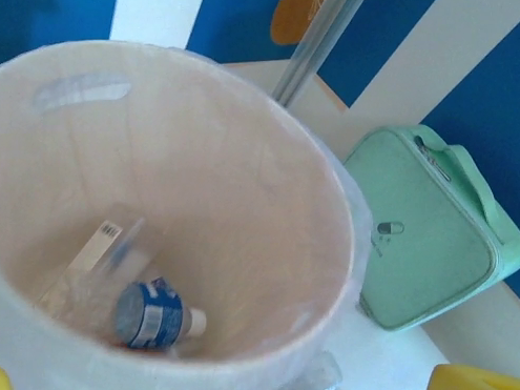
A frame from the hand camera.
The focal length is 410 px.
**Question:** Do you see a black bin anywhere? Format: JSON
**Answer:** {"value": false}

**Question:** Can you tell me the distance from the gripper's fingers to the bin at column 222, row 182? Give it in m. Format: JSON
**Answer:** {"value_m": 0.33}

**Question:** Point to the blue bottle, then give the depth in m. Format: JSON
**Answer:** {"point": [150, 316], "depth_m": 0.39}

